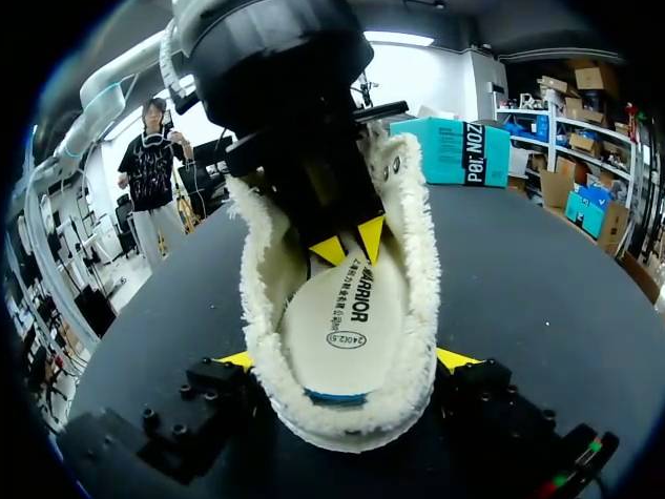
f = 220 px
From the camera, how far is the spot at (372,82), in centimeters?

148.4 centimeters

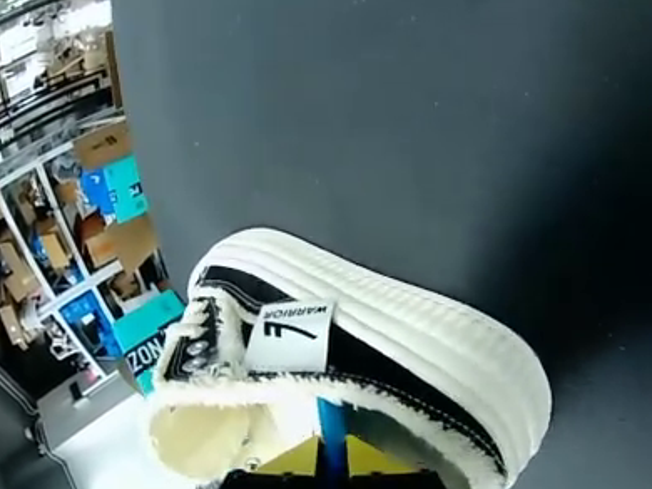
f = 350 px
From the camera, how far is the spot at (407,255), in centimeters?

14.0 centimeters

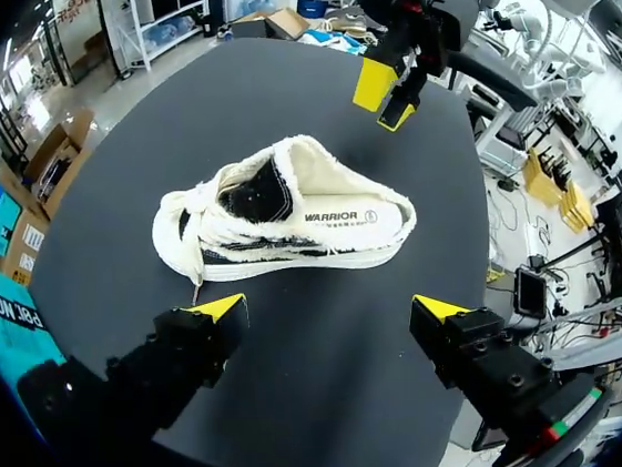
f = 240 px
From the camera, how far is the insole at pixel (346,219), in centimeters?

22.1 centimeters

